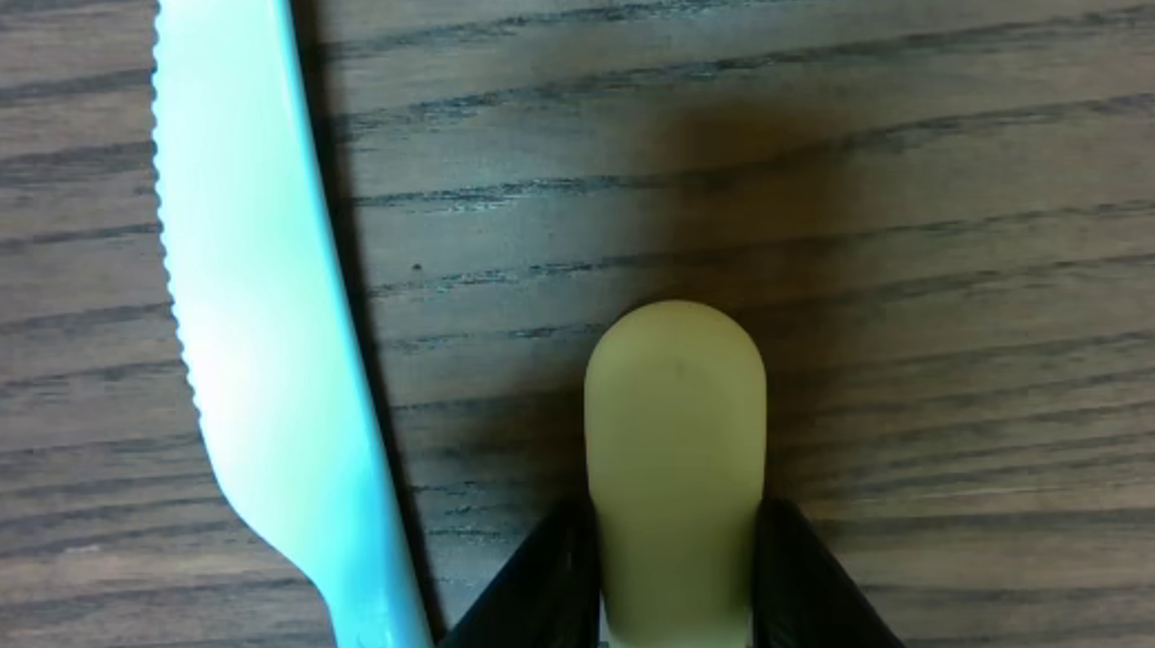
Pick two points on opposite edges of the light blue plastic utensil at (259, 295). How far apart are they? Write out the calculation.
Actual size ≈ 2.2 cm
Opposite edges: (176, 314), (341, 278)
Size in the image = sqrt((341 - 176)^2 + (314 - 278)^2) = 169 px
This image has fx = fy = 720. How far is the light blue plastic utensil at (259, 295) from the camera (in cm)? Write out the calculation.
Distance from the camera = focal length * actual size / size in the image = 720 * 2.2 / 169 = 9.4 cm
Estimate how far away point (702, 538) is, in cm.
8.8
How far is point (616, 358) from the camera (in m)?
0.087
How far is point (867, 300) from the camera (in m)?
0.092
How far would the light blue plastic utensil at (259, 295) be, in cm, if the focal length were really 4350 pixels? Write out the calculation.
Distance from the camera = focal length * actual size / size in the image = 4350 * 2.2 / 169 = 56.6 cm
